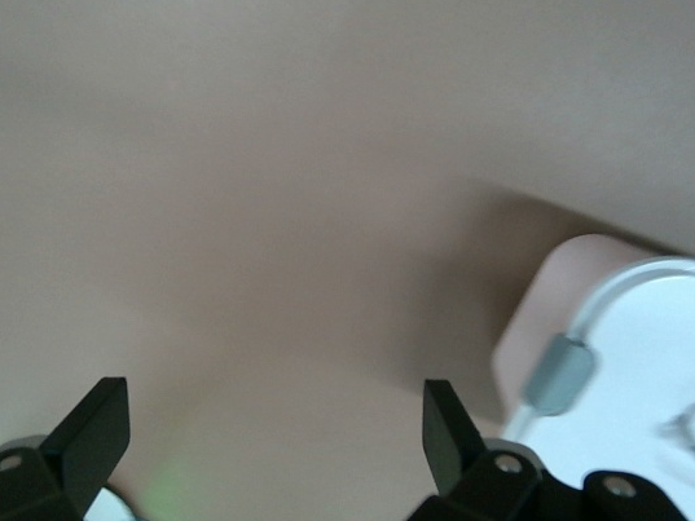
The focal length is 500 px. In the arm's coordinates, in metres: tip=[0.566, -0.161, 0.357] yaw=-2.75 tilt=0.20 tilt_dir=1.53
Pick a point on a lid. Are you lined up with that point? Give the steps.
Lid: pixel (620, 394)
Where the gripper would land: (326, 183)
Gap right in the image ≈ 0.234 m
Gap up in the image ≈ -0.136 m
Image right, in the arm's axes = (cos(yaw), sin(yaw)) = (cos(-2.75), sin(-2.75)) = (-0.924, -0.382)
Image up, in the arm's axes = (-sin(yaw), cos(yaw)) = (0.382, -0.924)
Move = gap right × image right + gap up × image up = 0.234 × (-0.924, -0.382) + (-0.136) × (0.382, -0.924) = (-0.268, 0.036) m
New position = tip + move = (0.566, -0.161) + (-0.268, 0.036) = (0.298, -0.125) m
Length of the move = √((-0.268)² + 0.036²) = 0.270 m
Lined up (within 0.02 m)? 0.270 ≥ 0.02, so no
